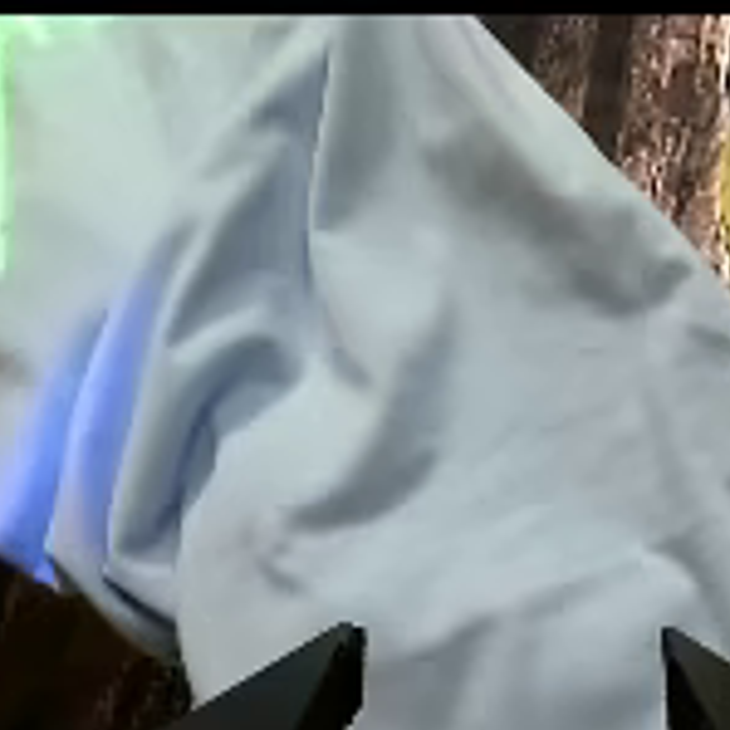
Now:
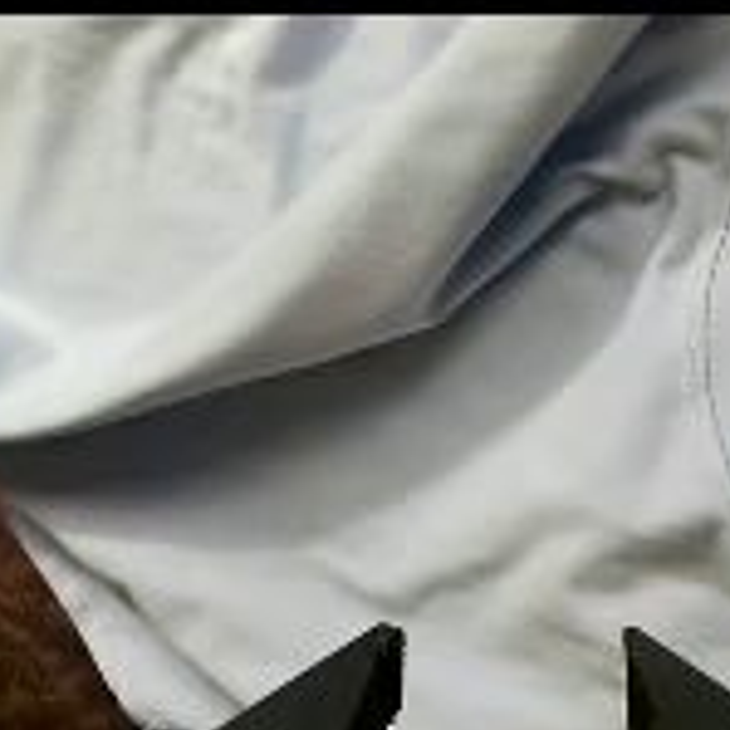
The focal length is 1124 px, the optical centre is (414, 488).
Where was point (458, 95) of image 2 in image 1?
out of view
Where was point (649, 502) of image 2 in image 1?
out of view
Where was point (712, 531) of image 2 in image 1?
out of view
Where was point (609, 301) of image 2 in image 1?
out of view
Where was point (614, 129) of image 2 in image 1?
out of view
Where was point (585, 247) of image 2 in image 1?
out of view
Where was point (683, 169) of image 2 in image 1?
out of view
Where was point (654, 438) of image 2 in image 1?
out of view
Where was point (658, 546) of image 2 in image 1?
out of view
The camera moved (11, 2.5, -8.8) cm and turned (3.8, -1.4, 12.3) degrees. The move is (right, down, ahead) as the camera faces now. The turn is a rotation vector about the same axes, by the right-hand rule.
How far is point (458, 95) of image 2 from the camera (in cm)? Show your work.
In image 1: out of view, so can't triangulate
Estimated depth ≈ 31.3 cm
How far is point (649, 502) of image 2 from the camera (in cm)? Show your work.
In image 1: out of view, so can't triangulate
Estimated depth ≈ 32.5 cm
